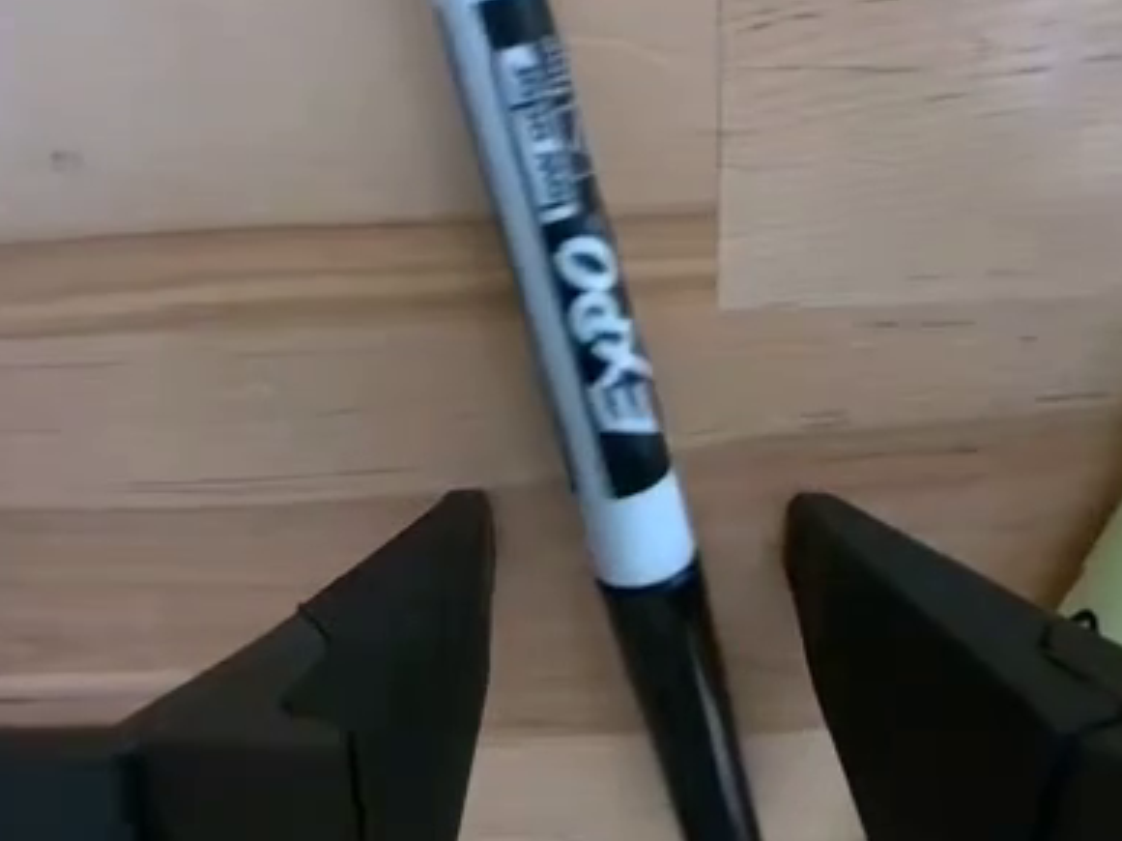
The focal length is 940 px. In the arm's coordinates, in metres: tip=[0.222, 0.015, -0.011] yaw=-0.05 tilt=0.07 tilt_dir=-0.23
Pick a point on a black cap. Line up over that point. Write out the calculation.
Black cap: pixel (685, 720)
Spot straight below the gripper: (664, 543)
Offset right in the picture ≈ 0.001 m
Offset up in the picture ≈ -0.015 m
Picture right, in the arm's axes = (cos(yaw), sin(yaw)) = (cos(-0.05), sin(-0.05)) = (0.999, -0.050)
Picture up, in the arm's axes = (-sin(yaw), cos(yaw)) = (0.050, 0.999)
Move = offset right × picture right + offset up × picture up = 0.001 × (0.999, -0.050) + (-0.015) × (0.050, 0.999) = (0.000, -0.015) m
New position = tip + move = (0.222, 0.015) + (0.000, -0.015) = (0.222, 0.000) m
Distance to move = √(0.000² + (-0.015)²) = 0.015 m
Already lined up (within 0.02 m)? 0.015 < 0.02, so yes
